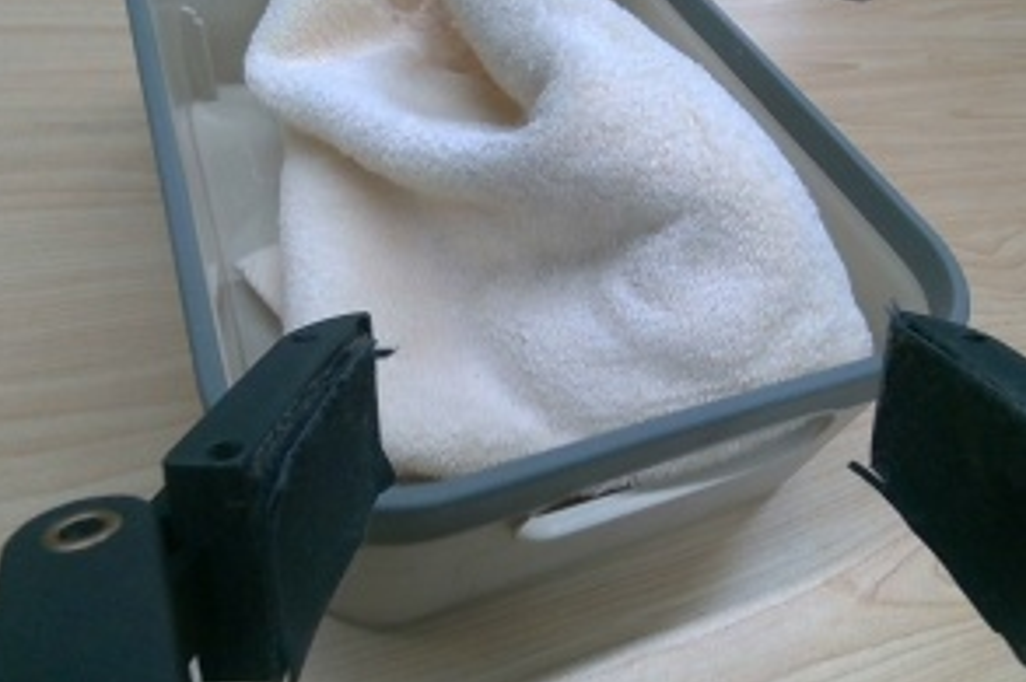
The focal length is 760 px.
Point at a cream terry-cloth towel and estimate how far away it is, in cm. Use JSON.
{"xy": [548, 204], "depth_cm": 19.1}
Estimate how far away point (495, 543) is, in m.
0.173
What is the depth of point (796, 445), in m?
0.197
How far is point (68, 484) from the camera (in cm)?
21.2
